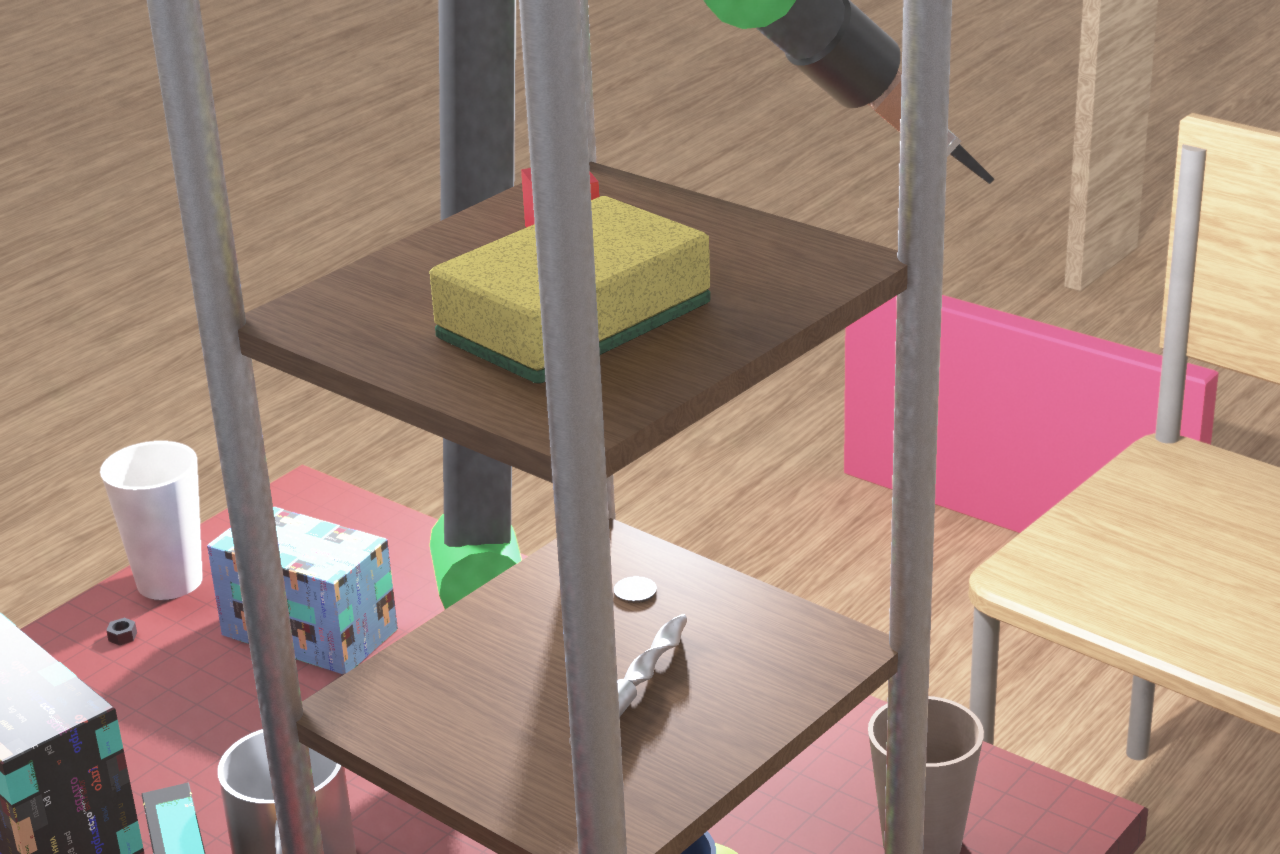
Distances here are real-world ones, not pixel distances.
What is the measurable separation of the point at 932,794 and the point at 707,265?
0.46 m

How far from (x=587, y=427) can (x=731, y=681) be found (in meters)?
0.31

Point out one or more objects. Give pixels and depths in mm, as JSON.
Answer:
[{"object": "nut", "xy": [121, 631], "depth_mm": 1574}, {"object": "sponge", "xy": [630, 287], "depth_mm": 940}]

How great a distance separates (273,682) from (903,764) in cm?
34.6

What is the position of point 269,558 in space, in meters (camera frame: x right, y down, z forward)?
(-0.183, 0.065, 1.039)

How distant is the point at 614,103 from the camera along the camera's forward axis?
15.571 feet

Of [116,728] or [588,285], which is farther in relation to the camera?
[116,728]

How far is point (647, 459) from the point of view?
3356mm

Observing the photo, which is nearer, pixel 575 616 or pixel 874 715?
pixel 575 616

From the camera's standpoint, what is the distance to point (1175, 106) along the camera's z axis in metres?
4.59

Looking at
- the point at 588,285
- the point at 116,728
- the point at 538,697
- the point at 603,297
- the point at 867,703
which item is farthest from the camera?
the point at 867,703

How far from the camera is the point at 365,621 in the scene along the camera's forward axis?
153.8cm

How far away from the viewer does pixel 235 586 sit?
5.077ft

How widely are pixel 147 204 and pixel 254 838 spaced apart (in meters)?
3.23

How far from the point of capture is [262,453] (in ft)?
3.33

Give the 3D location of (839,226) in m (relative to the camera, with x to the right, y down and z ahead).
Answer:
(0.389, -0.391, 4.112)

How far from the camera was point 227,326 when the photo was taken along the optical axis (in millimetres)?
974

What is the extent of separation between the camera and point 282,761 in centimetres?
109.7
